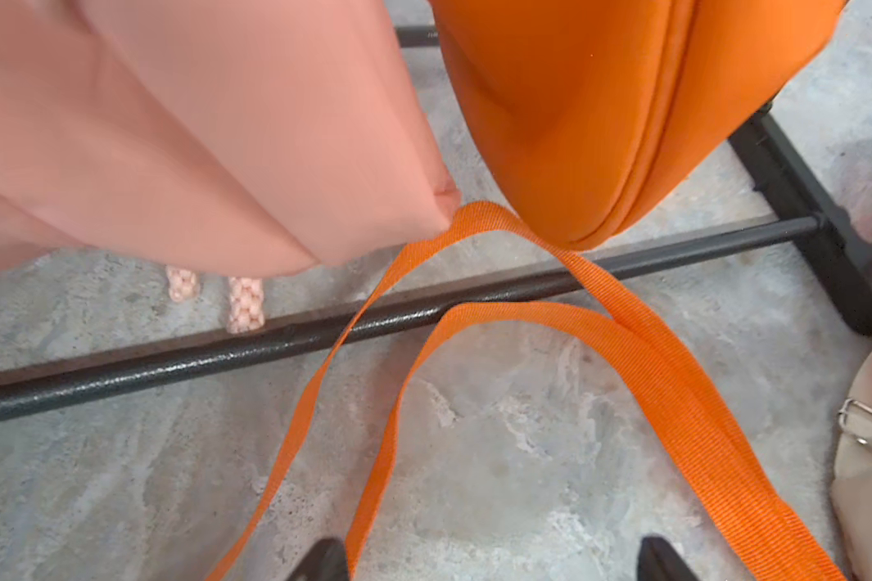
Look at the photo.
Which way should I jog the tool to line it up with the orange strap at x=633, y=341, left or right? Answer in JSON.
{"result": "right"}
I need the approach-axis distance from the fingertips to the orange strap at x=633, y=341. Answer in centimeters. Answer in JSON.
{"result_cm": 15.9}
